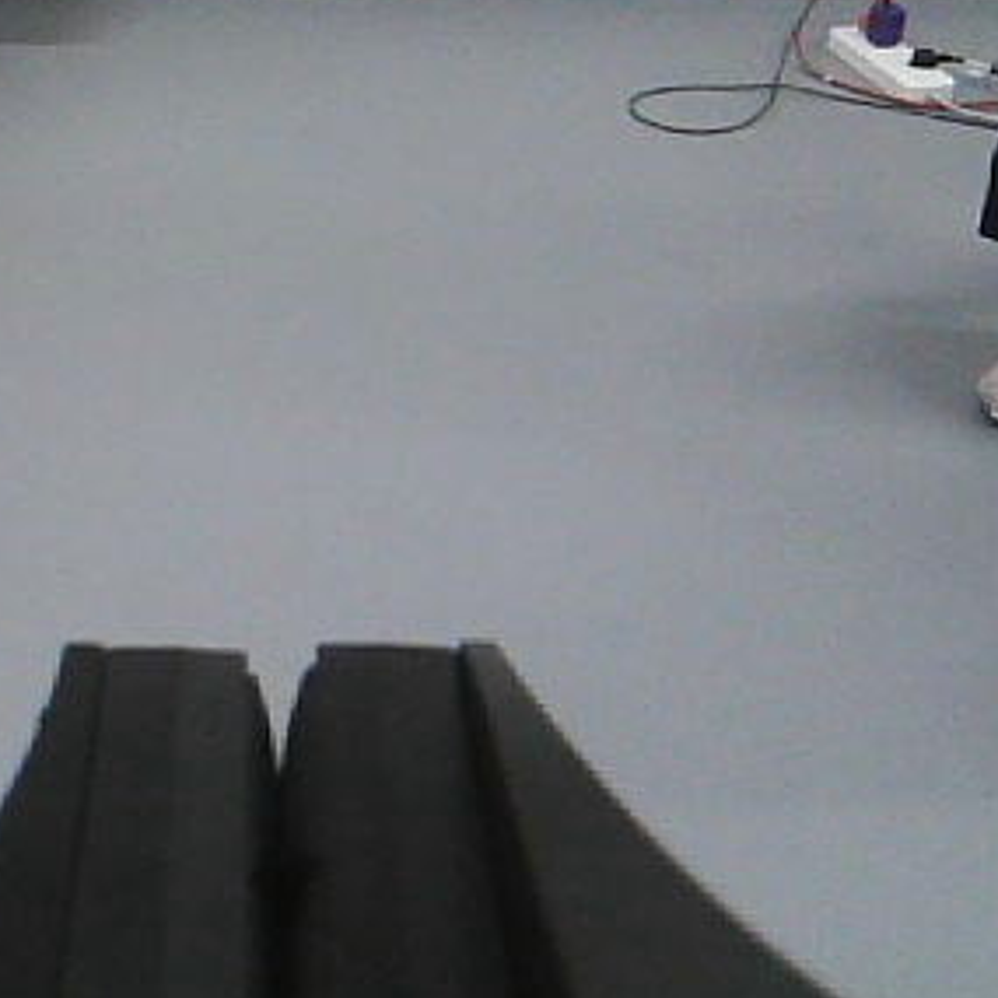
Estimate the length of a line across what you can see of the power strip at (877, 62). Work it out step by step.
Real size: about 19.2 cm
Edge pixels: (827, 44), (953, 89)
Size in pixels = sqrt((953 - 827)^2 + (89 - 44)^2) = 134 px
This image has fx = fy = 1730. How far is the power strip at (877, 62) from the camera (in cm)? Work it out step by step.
Depth = focal length * real size / size in pixels = 1730 * 19.2 / 134 = 247.9 cm
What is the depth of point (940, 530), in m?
1.609
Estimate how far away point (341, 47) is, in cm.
255.2
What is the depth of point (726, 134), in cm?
232.6
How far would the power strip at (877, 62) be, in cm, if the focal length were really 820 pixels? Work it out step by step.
Depth = focal length * real size / size in pixels = 820 * 19.2 / 134 = 117.5 cm
